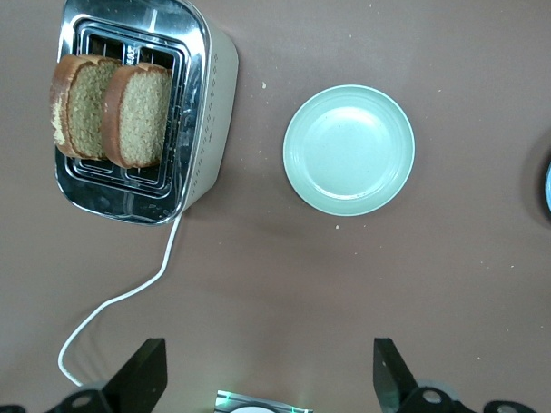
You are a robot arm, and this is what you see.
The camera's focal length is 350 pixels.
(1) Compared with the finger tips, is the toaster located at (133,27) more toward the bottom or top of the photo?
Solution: Top
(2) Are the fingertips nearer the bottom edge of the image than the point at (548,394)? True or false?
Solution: False
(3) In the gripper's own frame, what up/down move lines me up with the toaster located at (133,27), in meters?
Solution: Up by 0.228 meters
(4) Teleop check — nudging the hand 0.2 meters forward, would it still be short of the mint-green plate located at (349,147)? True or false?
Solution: True
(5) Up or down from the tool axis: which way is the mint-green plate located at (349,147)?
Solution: Up
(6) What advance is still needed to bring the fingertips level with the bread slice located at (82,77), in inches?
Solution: 7.2 inches
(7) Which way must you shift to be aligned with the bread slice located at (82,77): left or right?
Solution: Left
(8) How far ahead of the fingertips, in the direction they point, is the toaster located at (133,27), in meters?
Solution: 0.200 meters
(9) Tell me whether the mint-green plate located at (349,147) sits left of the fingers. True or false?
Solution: False
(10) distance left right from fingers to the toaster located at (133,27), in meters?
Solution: Left by 0.147 meters
